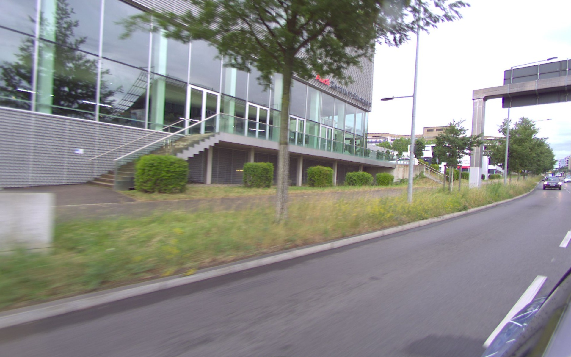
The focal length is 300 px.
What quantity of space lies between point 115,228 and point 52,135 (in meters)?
10.9

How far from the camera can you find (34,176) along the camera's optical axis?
1316cm

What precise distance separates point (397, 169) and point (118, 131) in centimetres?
2962

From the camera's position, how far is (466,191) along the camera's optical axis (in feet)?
52.6

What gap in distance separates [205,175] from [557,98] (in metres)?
22.7

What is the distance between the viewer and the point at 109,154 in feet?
50.5

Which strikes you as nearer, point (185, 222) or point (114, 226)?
point (114, 226)

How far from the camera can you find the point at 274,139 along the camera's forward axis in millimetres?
19388

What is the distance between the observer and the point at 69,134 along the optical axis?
14012 mm

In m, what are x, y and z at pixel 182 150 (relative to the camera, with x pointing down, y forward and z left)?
(-1.17, 14.34, 4.81)

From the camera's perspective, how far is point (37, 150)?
1326cm

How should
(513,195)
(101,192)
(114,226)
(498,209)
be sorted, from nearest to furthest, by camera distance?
(114,226) → (101,192) → (498,209) → (513,195)

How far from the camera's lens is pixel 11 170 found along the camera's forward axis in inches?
496

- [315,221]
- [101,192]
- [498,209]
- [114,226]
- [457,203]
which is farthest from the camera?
[498,209]

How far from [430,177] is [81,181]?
105ft

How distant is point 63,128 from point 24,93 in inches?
449

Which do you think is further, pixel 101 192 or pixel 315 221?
pixel 101 192

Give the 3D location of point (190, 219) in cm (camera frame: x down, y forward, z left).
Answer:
(98, 679, 210)

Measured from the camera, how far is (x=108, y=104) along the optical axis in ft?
87.7

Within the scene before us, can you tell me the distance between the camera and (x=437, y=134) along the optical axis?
16.5 m

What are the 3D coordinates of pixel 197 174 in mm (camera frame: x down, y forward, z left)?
(-48, 19379, 5496)

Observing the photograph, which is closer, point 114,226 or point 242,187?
point 114,226

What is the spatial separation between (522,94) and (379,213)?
1902 cm
